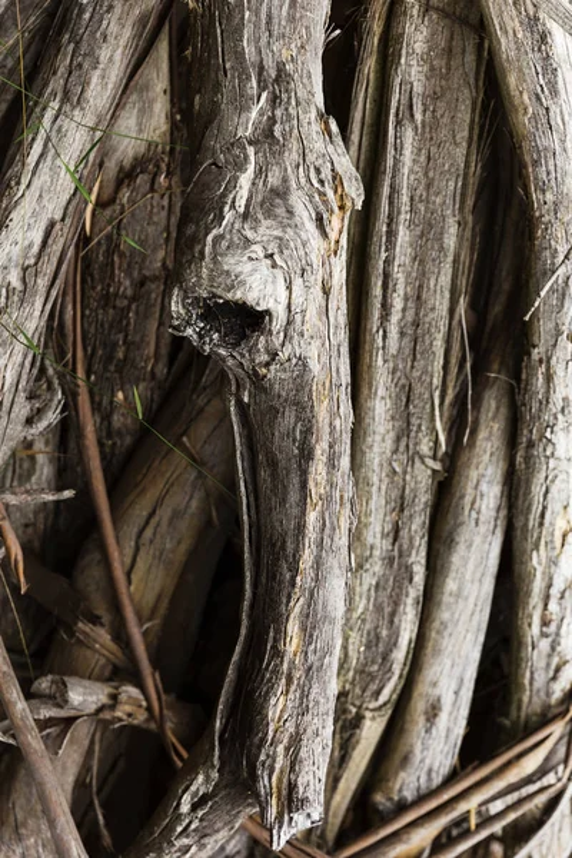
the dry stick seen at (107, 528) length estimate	1.4 ft.
